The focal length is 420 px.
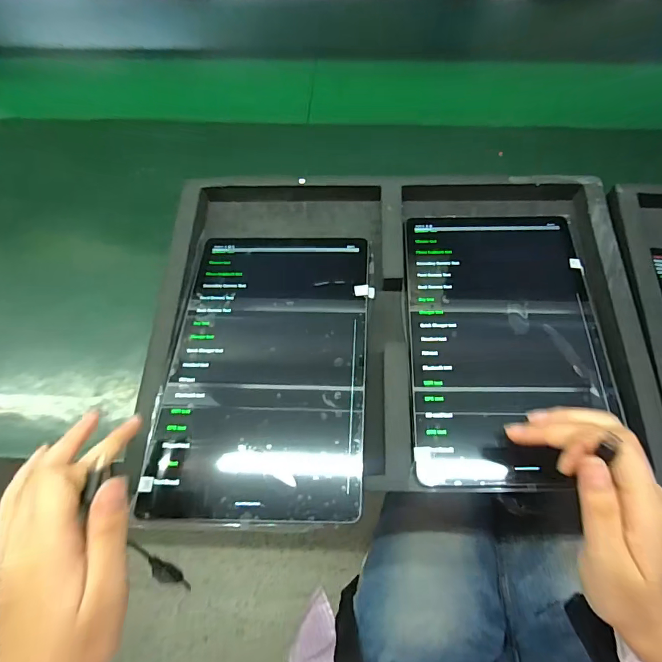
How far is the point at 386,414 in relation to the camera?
342mm

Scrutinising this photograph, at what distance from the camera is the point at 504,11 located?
938 mm

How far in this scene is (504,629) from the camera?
46.0 cm

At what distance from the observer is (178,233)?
1.383 ft

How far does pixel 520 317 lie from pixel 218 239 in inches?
12.06

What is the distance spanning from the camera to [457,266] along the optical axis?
1.264ft

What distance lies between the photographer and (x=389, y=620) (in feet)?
1.488

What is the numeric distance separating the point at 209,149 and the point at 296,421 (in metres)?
0.445

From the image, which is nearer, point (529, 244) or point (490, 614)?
point (529, 244)

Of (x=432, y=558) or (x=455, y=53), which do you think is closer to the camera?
(x=432, y=558)

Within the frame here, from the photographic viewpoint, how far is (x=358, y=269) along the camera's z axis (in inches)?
15.68

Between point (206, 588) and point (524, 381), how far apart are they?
949 millimetres

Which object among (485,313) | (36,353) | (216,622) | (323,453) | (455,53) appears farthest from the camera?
(455,53)

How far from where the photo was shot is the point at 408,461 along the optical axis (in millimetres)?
326

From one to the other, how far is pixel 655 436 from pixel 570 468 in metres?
0.140

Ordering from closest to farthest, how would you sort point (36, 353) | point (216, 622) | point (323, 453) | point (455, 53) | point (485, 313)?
point (323, 453) → point (485, 313) → point (36, 353) → point (216, 622) → point (455, 53)

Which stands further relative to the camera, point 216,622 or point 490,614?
point 216,622

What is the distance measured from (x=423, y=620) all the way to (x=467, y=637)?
0.162ft

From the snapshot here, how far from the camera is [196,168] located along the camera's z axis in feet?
1.965

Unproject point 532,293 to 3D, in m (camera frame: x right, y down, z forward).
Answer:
(0.187, -0.035, 0.364)

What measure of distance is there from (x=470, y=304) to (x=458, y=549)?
0.955ft

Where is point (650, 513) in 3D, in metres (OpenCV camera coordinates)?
(0.173, 0.098, 0.214)

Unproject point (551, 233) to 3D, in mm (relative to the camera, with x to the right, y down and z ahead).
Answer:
(224, -99, 391)
